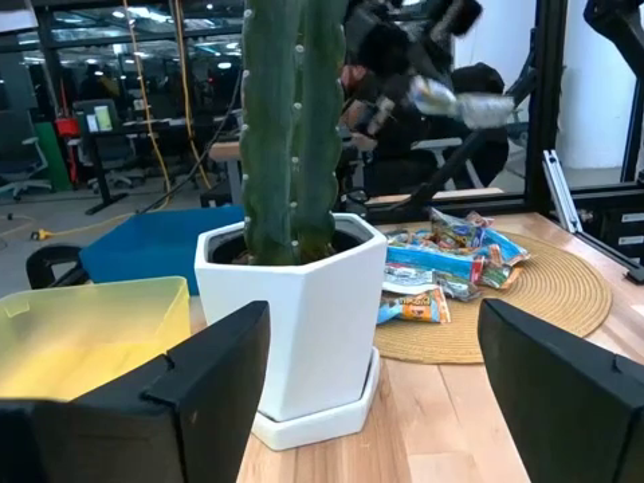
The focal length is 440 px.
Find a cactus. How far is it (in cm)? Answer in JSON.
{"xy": [291, 27], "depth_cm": 24.9}
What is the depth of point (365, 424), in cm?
33.9
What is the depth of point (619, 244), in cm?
79.3
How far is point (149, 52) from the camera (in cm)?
418.0
